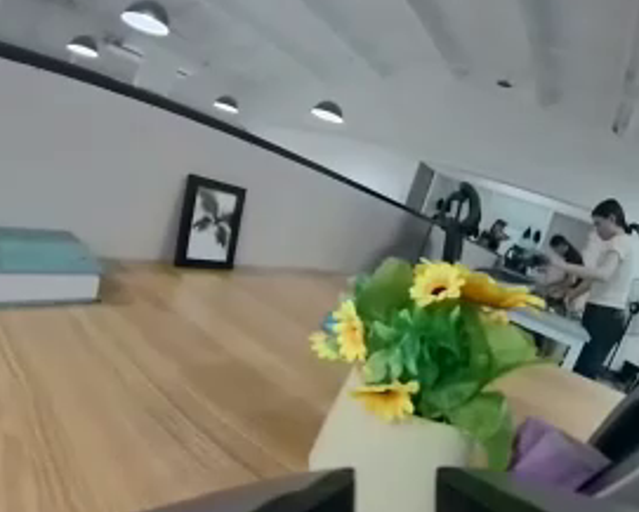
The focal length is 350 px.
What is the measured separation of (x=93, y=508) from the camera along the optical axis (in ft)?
0.47

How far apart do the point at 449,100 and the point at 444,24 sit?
1.43m

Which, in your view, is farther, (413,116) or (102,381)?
(413,116)

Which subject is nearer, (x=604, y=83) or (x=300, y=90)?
(x=604, y=83)

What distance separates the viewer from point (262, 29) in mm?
5020

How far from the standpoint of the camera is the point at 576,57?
3119mm

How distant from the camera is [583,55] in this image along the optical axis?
300.3 centimetres

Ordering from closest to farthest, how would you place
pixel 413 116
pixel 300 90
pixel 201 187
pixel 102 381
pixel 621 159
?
pixel 102 381
pixel 201 187
pixel 621 159
pixel 413 116
pixel 300 90

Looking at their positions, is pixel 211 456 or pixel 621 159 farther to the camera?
pixel 621 159

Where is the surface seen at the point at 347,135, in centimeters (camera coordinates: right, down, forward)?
(44.9, -209.6, 609.3)

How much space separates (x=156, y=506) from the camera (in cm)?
15.8

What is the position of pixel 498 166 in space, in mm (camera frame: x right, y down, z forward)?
(2636, -1414, 4861)

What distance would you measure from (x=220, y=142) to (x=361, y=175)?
18.466ft

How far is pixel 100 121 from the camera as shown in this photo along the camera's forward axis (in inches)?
18.20

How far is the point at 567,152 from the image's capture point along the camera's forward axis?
423.6 centimetres

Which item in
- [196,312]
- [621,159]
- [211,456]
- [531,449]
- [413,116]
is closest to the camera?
[531,449]

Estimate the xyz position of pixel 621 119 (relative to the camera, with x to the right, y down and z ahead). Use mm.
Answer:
(3723, -1893, 3425)

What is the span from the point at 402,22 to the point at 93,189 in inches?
189.56

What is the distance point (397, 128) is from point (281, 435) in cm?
599.2

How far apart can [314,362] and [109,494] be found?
256 millimetres

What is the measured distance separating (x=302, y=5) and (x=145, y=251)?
4.95m

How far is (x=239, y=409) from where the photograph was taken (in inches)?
10.49

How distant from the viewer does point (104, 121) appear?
46.6 centimetres
